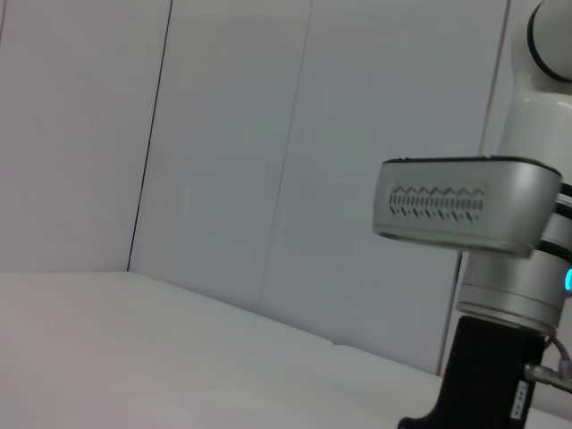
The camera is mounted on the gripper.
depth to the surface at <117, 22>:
109.8 centimeters
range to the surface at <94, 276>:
111.9 centimeters
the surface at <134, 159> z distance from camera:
118.8 centimeters
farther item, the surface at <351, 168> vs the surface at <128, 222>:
the surface at <128, 222>
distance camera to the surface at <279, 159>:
103.9 centimeters
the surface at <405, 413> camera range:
67.3 centimeters
